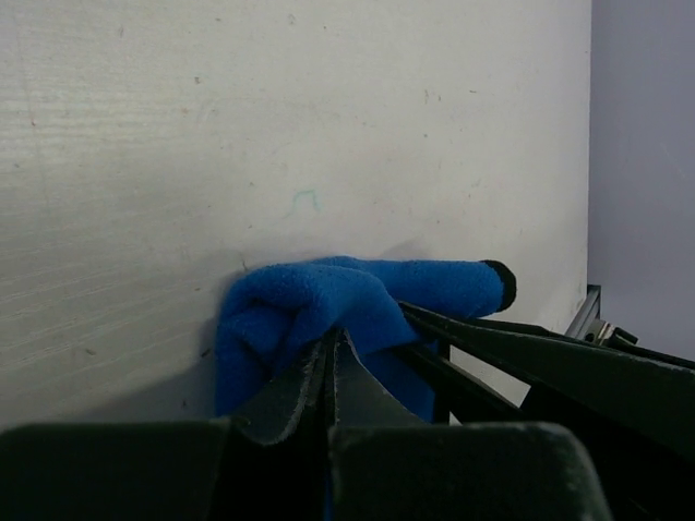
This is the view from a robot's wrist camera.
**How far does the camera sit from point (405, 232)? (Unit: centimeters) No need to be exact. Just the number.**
21

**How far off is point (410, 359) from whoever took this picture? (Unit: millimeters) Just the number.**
161

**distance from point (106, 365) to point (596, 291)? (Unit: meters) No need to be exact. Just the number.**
0.73

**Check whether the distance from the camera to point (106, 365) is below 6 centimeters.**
No.

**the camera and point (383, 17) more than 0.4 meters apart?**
No.

